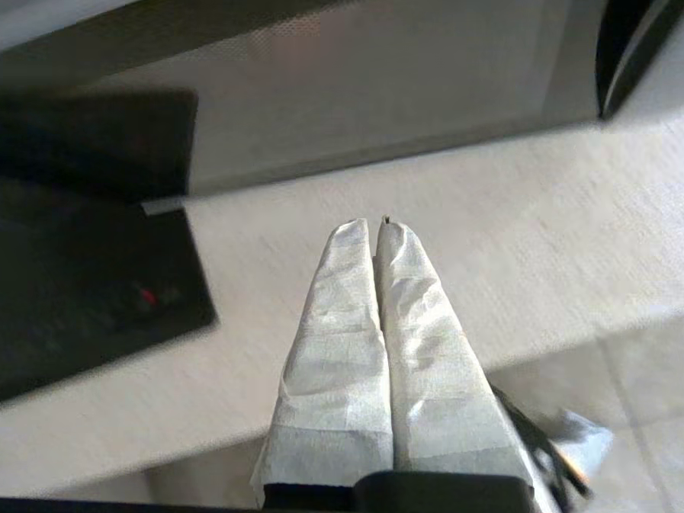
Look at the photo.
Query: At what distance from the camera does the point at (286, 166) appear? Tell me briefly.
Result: Estimated at 0.374 meters.
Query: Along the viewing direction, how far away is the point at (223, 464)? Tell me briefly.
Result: Roughly 0.432 meters from the viewpoint.
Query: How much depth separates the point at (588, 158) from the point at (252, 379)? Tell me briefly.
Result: My estimate is 0.071 meters.
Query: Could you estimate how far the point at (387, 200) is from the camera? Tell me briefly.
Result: 0.391 meters or so.
